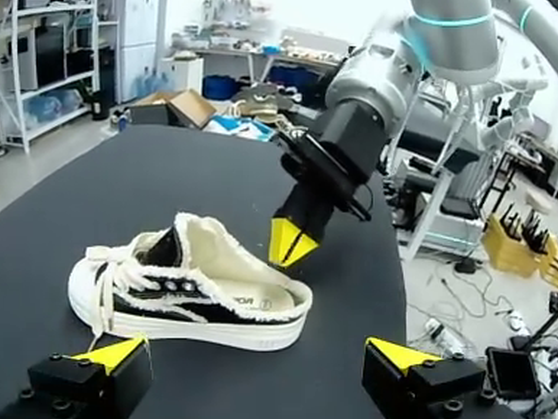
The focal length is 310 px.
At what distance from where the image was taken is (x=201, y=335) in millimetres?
282

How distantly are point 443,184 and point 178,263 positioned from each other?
147.5 centimetres

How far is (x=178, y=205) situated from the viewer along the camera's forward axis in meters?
0.48

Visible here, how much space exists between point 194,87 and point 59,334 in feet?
12.39

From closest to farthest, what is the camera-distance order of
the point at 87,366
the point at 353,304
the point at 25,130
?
the point at 87,366 < the point at 353,304 < the point at 25,130

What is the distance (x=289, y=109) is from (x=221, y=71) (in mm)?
3294

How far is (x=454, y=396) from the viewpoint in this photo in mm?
62

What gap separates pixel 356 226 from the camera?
0.51m

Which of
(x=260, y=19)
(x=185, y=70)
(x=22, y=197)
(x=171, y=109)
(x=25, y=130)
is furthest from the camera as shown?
(x=260, y=19)

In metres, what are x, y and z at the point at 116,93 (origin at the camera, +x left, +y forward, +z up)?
(2.089, 3.402, 1.577)

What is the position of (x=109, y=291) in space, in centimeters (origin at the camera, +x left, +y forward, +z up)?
(16.0, 25.0, -7.5)

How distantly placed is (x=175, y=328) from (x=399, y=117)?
12.76 inches

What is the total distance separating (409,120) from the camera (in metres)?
1.39

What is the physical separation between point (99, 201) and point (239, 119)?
102.9cm

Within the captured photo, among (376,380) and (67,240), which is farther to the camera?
(67,240)

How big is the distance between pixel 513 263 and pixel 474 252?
401mm

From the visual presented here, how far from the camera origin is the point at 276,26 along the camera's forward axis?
158.41 inches

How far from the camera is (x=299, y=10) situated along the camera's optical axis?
3846mm

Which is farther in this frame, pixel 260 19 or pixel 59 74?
pixel 260 19

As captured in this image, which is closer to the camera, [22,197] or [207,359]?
[207,359]

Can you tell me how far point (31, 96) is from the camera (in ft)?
6.62

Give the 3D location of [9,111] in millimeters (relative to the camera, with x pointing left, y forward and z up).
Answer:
(2613, 2021, 1052)

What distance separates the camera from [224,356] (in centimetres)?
27.6
